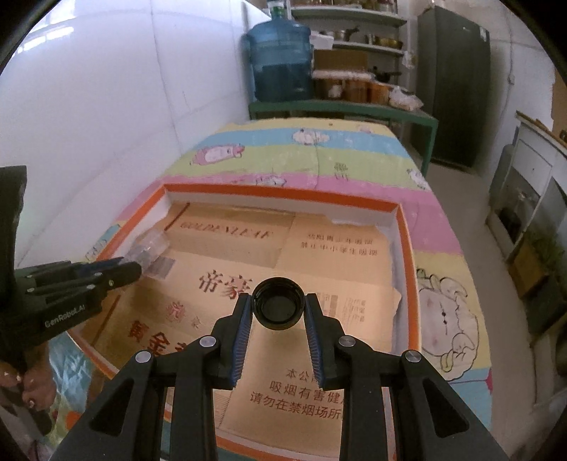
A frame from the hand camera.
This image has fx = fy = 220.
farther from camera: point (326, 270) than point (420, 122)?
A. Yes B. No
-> B
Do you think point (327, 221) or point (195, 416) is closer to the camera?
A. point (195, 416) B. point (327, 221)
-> A
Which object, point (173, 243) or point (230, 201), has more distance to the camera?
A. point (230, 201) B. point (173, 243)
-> A
